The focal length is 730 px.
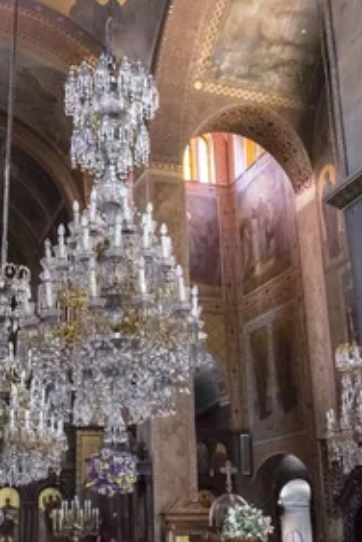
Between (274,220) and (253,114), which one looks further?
(274,220)

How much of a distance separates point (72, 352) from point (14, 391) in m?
2.76

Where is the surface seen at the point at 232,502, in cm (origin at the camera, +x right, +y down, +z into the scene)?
(58, 270, 855)

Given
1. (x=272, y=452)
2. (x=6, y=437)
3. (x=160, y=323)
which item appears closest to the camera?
(x=160, y=323)

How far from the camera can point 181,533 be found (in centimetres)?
1160

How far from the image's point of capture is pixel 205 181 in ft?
66.6

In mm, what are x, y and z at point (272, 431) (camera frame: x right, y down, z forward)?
(2076, 3698, 17018)

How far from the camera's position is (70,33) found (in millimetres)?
14155

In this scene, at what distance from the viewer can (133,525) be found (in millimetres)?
12228

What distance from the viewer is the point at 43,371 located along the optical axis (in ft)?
23.8

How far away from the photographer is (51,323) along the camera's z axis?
262 inches

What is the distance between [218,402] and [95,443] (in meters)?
4.22

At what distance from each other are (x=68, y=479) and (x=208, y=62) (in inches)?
408

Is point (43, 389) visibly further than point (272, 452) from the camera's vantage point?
No

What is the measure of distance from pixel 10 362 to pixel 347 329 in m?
7.46

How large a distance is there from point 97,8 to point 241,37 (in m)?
2.84

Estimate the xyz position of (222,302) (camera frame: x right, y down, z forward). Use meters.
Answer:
(1.05, 0.83, 19.14)

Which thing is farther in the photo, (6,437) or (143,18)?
(143,18)

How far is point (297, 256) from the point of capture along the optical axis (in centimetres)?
1692

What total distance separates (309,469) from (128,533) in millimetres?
4480

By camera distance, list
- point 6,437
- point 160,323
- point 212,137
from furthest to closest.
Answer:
1. point 212,137
2. point 6,437
3. point 160,323

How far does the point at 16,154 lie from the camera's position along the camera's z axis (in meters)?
18.9

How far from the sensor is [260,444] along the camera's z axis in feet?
56.9
